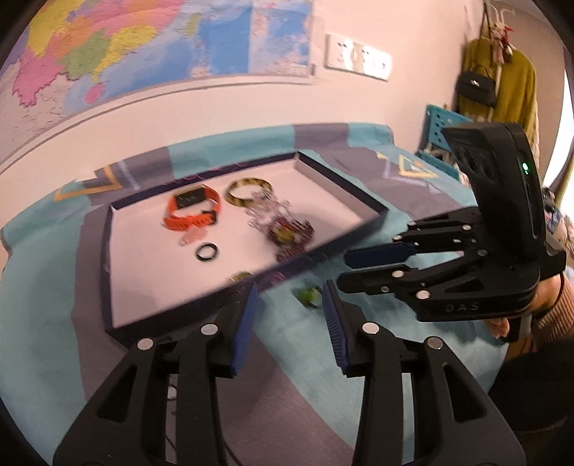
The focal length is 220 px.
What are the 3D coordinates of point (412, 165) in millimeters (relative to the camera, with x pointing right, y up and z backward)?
(288, 154, -440)

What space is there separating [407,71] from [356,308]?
78.3 centimetres

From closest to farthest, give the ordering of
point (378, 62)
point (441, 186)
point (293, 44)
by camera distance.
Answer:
point (293, 44) → point (441, 186) → point (378, 62)

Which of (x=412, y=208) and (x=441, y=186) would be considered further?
(x=441, y=186)

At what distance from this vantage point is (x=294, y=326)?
0.526 feet

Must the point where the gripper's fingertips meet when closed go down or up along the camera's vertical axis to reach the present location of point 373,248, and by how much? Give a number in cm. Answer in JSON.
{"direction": "up", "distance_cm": 2.1}

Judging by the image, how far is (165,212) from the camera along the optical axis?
0.249 metres

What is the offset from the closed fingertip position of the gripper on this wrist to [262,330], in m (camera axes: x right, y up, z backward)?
(-0.020, -0.041, -0.026)

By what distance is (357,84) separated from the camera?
1.492 ft

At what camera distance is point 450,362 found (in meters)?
0.050

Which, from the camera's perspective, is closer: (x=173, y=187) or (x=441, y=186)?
(x=173, y=187)

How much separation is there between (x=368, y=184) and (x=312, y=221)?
142 mm

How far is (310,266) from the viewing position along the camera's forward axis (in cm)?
19.8

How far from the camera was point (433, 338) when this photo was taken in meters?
0.064

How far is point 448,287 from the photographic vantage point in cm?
9.6

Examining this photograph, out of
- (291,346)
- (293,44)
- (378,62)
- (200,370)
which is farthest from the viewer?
(378,62)

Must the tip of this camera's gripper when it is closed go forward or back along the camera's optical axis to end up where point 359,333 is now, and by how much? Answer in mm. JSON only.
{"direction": "back", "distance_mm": 55}

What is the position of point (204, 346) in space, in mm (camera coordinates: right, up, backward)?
(-30, -41, -66)

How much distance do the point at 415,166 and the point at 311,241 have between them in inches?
14.60

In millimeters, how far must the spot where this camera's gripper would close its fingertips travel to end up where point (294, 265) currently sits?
51

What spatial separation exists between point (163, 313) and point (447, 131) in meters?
0.243

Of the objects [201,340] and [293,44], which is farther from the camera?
[293,44]

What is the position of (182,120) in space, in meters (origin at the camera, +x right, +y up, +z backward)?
(-0.183, 0.191, -0.313)

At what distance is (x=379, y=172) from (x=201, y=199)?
1.001ft

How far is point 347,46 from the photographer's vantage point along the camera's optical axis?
0.367m

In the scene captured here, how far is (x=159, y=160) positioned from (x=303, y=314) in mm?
328

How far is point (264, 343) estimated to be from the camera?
0.485ft
